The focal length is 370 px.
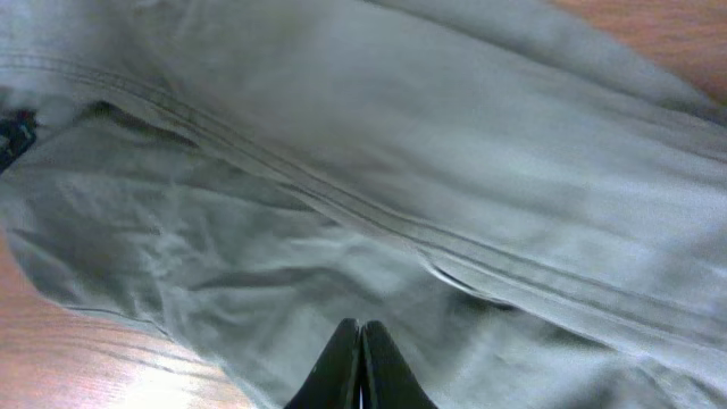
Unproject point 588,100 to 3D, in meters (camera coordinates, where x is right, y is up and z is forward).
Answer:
(0.105, 0.047, 0.167)

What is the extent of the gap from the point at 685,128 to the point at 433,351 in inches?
5.99

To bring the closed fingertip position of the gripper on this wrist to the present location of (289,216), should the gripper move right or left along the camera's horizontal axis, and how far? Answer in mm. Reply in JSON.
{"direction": "left", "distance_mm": 41}

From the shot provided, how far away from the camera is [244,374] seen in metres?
0.223

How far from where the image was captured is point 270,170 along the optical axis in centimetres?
21.9

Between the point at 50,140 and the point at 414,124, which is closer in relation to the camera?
the point at 414,124

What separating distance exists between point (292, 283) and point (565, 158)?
158 millimetres

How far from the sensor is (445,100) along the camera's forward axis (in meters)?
0.188

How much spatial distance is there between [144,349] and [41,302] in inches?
4.44

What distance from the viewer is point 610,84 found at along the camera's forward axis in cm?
16.4

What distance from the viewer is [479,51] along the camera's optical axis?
0.183m

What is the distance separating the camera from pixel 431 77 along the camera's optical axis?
0.191 m

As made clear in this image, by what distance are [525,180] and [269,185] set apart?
140mm

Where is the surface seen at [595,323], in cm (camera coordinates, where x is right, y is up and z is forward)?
(10.6, -5.4, 16.4)

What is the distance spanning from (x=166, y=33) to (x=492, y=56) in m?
0.207

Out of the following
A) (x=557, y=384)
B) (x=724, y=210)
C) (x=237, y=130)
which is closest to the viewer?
(x=724, y=210)

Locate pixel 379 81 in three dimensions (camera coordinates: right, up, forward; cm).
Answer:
(1.1, 6.6, 20.0)

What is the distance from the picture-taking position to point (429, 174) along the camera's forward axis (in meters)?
0.191

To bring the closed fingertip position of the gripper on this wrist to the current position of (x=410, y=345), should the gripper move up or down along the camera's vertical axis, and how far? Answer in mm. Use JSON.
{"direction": "down", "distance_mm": 41}

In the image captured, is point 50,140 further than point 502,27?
Yes

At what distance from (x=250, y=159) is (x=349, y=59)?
0.083m

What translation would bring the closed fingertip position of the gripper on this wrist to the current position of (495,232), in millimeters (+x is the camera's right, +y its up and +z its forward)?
(67, 21, 85)

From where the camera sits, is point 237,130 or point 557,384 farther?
point 237,130

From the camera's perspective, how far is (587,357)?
0.167 m

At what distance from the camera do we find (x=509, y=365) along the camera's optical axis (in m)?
0.179

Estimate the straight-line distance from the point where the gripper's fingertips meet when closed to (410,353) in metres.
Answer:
0.112

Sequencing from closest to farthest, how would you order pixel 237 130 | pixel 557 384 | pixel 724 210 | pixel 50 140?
1. pixel 724 210
2. pixel 557 384
3. pixel 237 130
4. pixel 50 140
